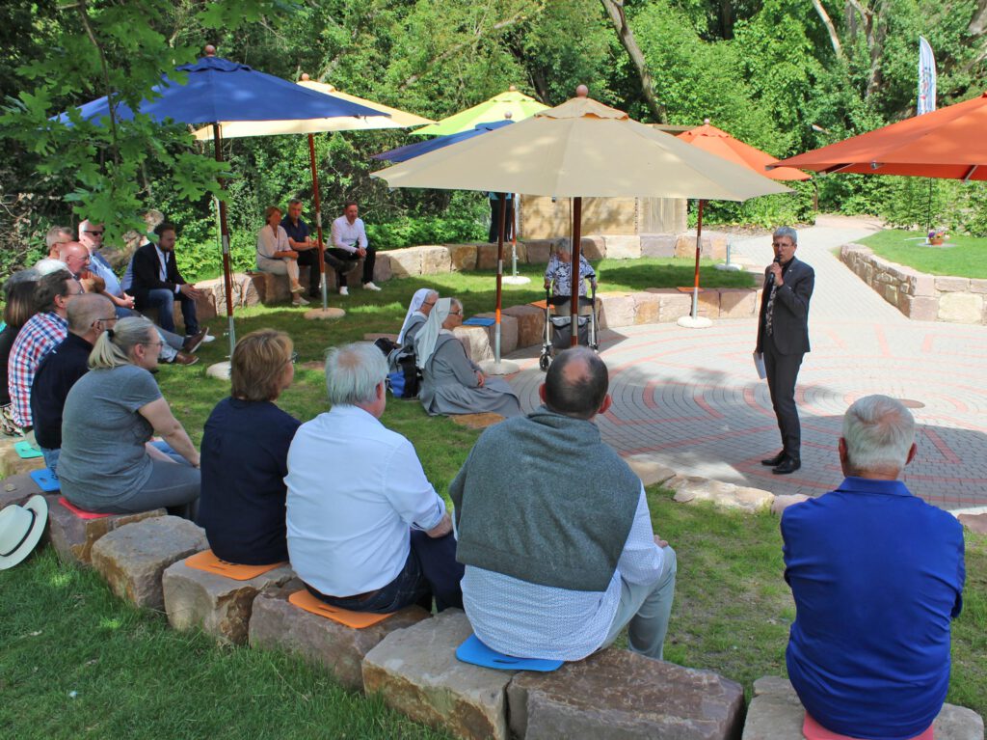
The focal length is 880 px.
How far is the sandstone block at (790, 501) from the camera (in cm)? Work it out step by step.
Opposite edges: (772, 512), (803, 493)
True size ≈ 22.1 cm
Size in pixels = √((803 − 772)² + (512 − 493)²) = 36 px
Depth = focal length × true size / size in pixels = 880 × 22.1 / 36 = 540.2 cm
